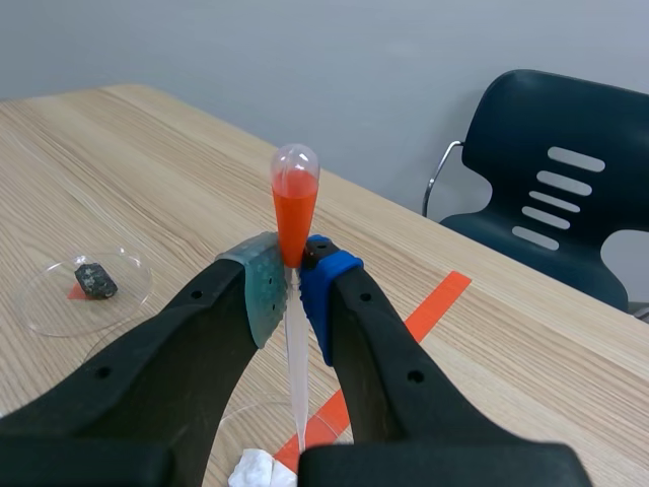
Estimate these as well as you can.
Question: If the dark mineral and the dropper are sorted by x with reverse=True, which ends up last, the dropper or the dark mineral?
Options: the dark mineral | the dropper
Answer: the dark mineral

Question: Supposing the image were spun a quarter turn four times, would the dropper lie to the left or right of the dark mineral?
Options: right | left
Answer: right

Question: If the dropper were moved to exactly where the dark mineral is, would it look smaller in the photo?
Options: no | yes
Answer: yes

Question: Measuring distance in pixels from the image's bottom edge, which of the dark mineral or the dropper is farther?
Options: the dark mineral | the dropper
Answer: the dropper

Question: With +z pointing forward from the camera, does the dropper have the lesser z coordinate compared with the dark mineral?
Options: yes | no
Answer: yes

